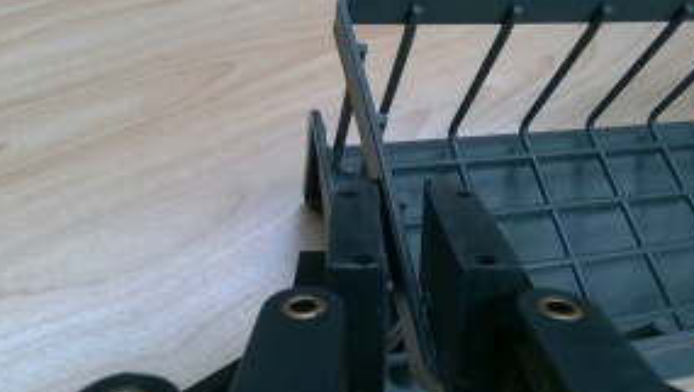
distance camera the spot at (101, 130)
Answer: 21.6 cm
From this vantage point, how far off is the spot at (244, 232)?
Answer: 20.4 cm
Is the spot at (52, 84) nearer to the camera than the spot at (590, 359), or the other way round?
Answer: The spot at (590, 359)
Check if the spot at (108, 84) is closer to camera than the spot at (57, 359).
Answer: No
What's the distance from my viewpoint to the spot at (18, 327)?
Answer: 17.5 cm
how far is it the spot at (101, 130) to the spot at (52, 84)
Answer: 3.3 cm
